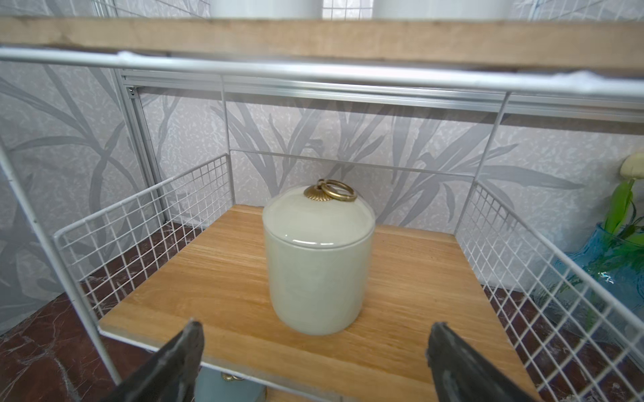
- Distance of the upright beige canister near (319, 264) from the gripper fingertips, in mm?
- Around 39 mm, I'd say.
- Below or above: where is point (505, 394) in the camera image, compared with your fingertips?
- In the camera image, point (505, 394) is below the fingertips.
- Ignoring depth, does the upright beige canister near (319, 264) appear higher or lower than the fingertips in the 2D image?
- The upright beige canister near (319, 264) is higher in the 2D image.
